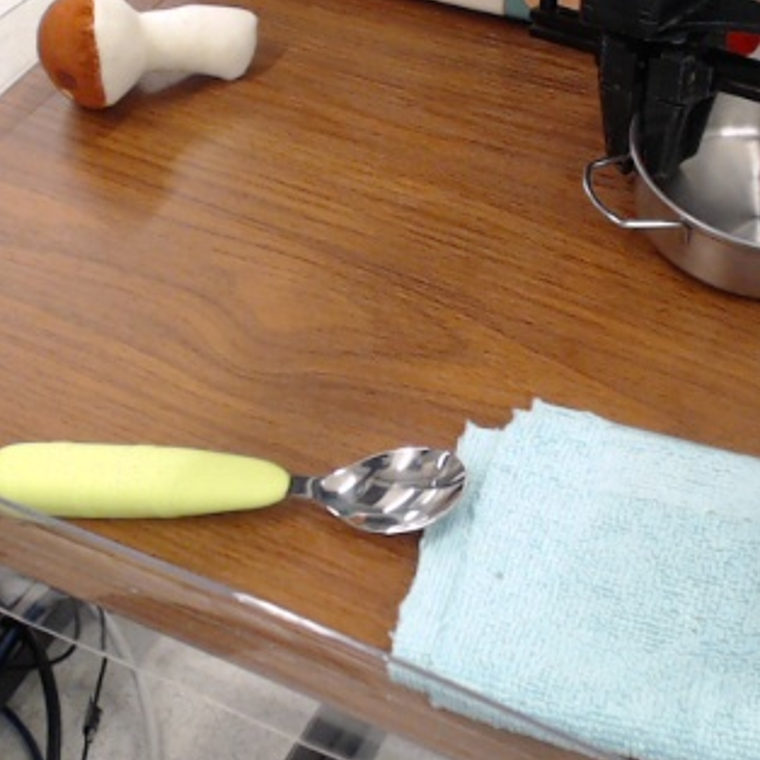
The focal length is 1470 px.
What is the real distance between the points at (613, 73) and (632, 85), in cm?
0.9
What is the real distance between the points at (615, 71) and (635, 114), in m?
0.022
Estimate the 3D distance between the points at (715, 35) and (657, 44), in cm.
2.1
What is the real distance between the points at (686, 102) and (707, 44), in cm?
2.0
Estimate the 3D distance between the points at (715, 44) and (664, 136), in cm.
3.5
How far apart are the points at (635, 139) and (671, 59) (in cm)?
4.4
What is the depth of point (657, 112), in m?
0.501
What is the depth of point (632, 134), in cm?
52.2
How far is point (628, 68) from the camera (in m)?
0.501
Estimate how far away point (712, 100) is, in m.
0.513
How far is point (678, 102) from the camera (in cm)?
49.4
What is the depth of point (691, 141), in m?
0.525
